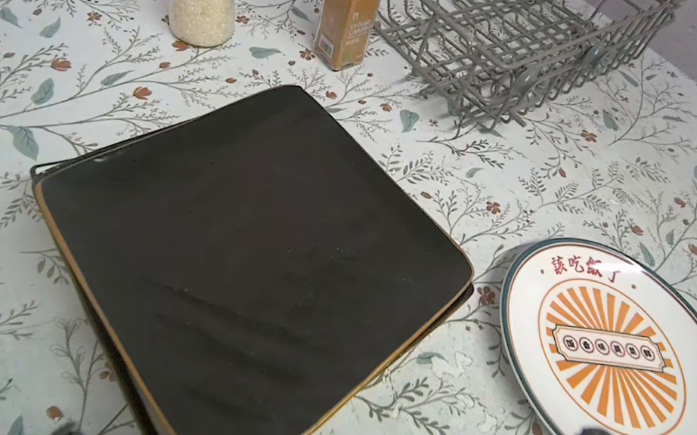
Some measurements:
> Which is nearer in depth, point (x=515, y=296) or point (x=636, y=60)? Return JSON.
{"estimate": "point (x=515, y=296)"}
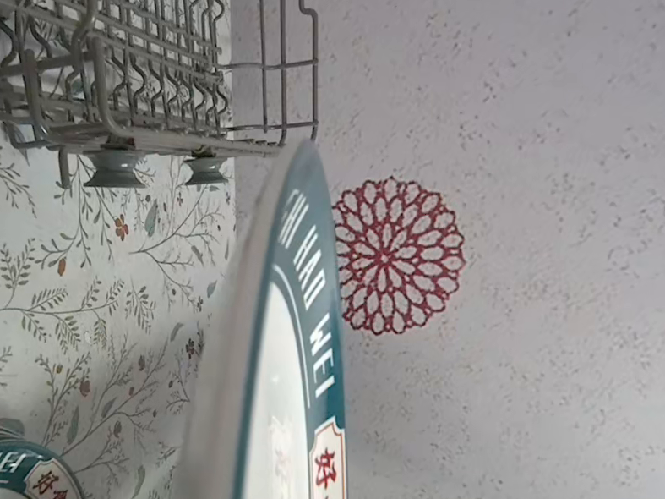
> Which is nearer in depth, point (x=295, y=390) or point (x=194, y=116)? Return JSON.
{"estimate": "point (x=295, y=390)"}
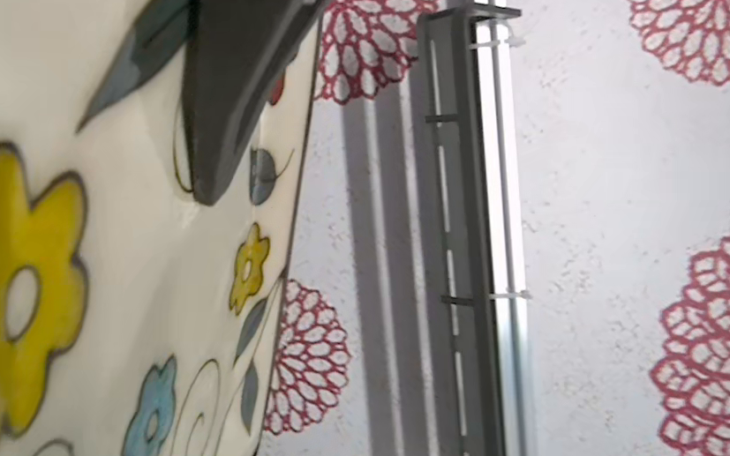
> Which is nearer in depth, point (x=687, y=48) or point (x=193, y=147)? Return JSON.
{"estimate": "point (x=193, y=147)"}
